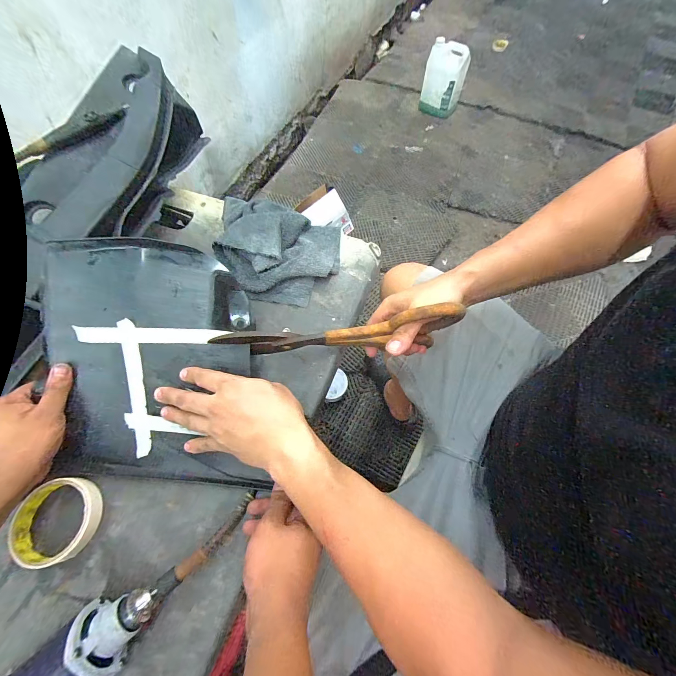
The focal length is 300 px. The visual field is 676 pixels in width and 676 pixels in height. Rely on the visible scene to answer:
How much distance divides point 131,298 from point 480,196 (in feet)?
5.03

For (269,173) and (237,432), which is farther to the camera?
(269,173)

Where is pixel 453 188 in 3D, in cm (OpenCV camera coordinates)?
(55.1, -71.0, 141.5)

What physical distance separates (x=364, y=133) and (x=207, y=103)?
91.3 cm

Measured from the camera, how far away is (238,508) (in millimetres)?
335

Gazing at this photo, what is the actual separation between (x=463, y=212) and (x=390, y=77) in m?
1.17

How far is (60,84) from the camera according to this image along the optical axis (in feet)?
2.42

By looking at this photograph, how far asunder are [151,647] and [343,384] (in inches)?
28.90

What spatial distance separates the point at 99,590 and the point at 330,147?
5.873ft

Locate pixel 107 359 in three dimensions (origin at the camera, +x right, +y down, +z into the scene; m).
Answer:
(-0.283, 0.027, 0.365)

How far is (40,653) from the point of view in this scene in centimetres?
28.7

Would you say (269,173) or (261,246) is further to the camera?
(269,173)

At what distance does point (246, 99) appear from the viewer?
4.367 ft

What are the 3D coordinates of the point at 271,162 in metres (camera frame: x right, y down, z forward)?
(-0.361, -0.956, 1.619)

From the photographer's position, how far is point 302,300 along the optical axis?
1.495 ft

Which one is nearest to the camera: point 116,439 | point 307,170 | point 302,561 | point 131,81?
point 302,561

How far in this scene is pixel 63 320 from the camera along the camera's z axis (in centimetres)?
35.2

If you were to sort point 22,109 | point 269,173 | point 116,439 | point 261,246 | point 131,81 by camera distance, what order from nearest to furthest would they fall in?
1. point 116,439
2. point 261,246
3. point 131,81
4. point 22,109
5. point 269,173

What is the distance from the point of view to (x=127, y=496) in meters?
0.35

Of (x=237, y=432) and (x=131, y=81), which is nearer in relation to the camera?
(x=237, y=432)

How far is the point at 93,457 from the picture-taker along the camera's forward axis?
1.183 feet

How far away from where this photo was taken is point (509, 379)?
43.9 centimetres

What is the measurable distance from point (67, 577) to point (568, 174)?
224.2 cm
